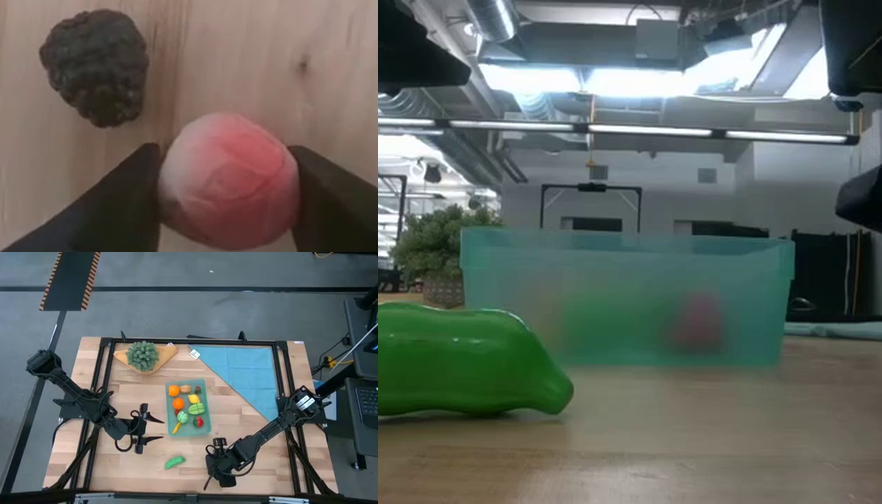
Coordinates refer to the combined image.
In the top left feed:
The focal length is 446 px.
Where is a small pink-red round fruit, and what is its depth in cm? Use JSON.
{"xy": [228, 182], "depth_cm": 8.4}
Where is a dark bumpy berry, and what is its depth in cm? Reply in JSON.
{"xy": [98, 66], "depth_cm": 9.1}
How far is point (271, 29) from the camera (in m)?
0.107
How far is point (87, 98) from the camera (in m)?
0.092
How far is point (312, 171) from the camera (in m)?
0.089
